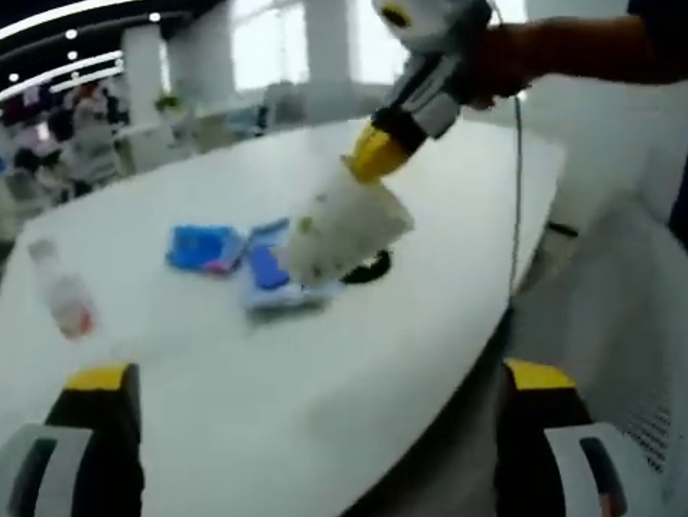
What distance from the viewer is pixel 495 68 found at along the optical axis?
0.581 ft

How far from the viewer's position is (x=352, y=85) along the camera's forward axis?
172.3cm

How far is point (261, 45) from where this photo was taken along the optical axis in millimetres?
3307

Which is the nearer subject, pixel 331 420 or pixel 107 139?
pixel 331 420

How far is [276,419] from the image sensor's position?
0.248 metres

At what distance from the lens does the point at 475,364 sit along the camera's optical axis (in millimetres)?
296

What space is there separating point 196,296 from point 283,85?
9.457ft

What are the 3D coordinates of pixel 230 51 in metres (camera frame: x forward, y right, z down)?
(3.701, -1.691, -3.176)

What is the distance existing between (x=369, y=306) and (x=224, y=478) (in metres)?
0.257

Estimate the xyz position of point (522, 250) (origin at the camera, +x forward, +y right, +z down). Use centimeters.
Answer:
(47.3, 31.4, -0.9)

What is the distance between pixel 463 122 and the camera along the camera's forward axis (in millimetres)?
1723

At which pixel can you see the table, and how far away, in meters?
(273, 376), 0.290 meters

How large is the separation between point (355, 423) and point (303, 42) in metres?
3.724

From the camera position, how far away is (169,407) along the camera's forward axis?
244 millimetres

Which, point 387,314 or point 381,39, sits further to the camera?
point 381,39

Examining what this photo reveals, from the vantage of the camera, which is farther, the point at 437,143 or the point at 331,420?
the point at 437,143

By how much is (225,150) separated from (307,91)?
27.28 inches

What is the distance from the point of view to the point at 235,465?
0.205m
